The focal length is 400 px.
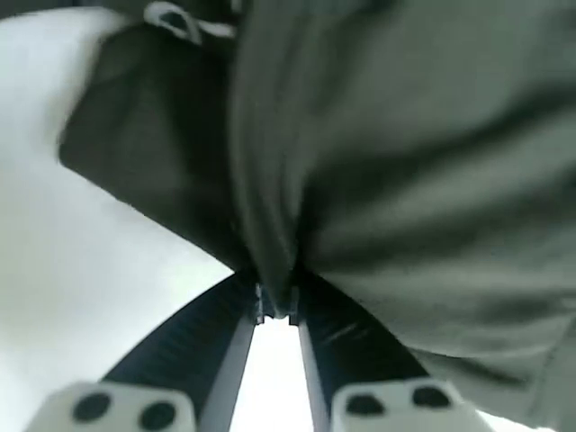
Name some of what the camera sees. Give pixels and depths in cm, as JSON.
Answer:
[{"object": "fabric", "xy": [405, 180], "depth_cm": 11.9}]

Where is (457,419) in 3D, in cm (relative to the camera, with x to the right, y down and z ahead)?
(2.8, 3.6, 7.1)

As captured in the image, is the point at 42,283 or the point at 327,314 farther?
the point at 42,283

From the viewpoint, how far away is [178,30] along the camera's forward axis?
4.10 inches

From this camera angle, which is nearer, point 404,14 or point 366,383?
point 366,383

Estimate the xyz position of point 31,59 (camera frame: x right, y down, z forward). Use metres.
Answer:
(-0.070, -0.041, 0.107)

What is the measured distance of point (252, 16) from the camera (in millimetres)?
100

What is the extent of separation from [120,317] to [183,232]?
1.55 inches

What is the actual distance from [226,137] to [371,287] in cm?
6.4

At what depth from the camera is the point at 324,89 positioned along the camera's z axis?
113mm

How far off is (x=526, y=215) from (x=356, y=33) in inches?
2.91

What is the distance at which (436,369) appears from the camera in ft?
0.460

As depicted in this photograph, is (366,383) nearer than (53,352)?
Yes

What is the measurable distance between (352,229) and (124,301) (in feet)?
0.249

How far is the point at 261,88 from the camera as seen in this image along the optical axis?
0.107m

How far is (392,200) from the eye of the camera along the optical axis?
12.0cm

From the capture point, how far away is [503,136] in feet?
0.382

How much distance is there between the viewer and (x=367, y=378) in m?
0.082
